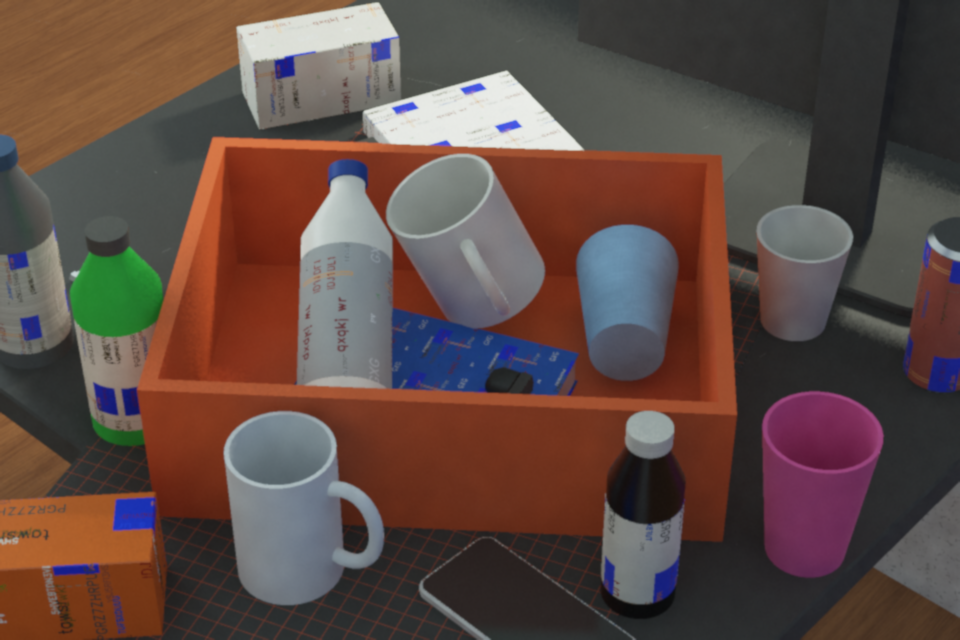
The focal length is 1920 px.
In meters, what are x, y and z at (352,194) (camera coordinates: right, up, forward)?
(-0.095, 0.093, 1.423)

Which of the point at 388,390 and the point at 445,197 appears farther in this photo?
the point at 445,197

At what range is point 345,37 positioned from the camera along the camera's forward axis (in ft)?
5.660

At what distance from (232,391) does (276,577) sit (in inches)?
5.02

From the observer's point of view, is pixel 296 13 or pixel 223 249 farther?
pixel 296 13

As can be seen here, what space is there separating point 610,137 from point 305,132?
10.85 inches

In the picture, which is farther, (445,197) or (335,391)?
(445,197)

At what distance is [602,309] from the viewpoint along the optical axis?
1.433 metres

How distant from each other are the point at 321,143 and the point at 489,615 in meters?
0.427

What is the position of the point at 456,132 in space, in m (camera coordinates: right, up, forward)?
(-0.021, 0.166, 1.694)

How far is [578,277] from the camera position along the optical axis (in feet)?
4.917

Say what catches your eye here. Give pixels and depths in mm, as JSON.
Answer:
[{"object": "bottle", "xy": [643, 520], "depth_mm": 1227}, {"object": "cup", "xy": [627, 299], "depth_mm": 1431}]

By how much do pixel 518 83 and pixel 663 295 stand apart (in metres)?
0.376

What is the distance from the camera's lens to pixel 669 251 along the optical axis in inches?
58.62

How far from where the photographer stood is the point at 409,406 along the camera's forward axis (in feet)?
4.195

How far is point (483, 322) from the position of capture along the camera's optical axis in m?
1.464

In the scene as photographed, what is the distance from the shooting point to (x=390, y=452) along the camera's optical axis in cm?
130.7

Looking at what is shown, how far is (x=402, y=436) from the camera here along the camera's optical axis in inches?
51.04
